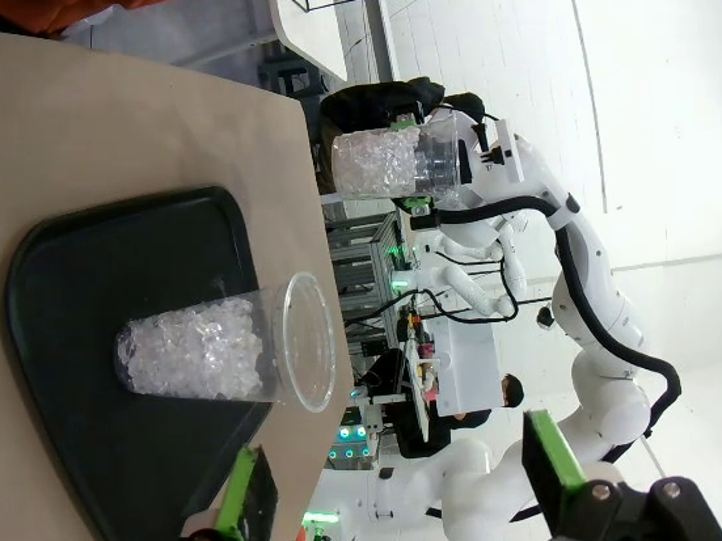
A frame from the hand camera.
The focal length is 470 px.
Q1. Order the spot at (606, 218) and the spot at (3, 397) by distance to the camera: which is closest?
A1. The spot at (3, 397)

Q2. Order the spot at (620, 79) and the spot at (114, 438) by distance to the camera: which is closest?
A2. The spot at (114, 438)

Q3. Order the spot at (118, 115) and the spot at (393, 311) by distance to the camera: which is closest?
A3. The spot at (118, 115)

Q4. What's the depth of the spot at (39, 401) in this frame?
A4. 229 mm

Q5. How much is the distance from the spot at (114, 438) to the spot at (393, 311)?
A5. 2304 mm

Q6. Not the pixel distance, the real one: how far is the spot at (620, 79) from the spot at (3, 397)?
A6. 4411 mm

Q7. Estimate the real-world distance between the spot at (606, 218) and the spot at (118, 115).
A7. 4152 mm

